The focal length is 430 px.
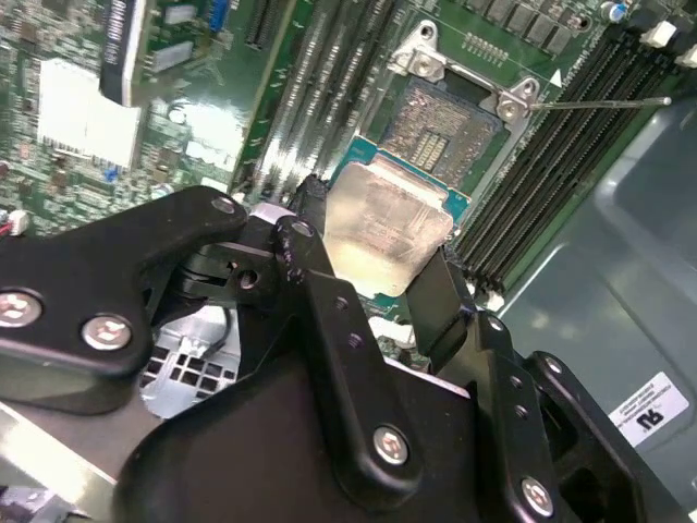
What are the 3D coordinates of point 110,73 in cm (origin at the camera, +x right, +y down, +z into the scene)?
(-7.6, -6.0, 13.8)

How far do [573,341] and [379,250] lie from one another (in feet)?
0.407

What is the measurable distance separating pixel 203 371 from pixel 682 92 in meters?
0.321

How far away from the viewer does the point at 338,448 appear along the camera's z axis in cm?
6.1

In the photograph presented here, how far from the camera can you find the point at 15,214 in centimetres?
24.2

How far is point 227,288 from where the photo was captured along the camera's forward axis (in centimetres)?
10.3

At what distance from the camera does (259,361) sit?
9.7cm

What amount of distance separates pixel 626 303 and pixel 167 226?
19.0 cm

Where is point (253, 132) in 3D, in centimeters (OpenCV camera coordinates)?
(-4.1, -5.6, 18.9)

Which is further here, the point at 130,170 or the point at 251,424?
the point at 130,170

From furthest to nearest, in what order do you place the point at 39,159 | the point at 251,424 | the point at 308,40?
the point at 39,159 → the point at 308,40 → the point at 251,424

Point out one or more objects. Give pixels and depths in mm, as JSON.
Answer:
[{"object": "cpu", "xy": [392, 218], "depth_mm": 141}, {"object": "locking lever", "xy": [610, 104], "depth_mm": 203}]

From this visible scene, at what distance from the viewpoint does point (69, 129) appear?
21.0 cm

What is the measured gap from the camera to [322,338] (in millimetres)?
75

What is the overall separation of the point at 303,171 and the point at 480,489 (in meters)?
0.182

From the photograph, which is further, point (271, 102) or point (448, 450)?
point (271, 102)

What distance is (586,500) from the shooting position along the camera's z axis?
0.284ft

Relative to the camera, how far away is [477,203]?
0.235 metres
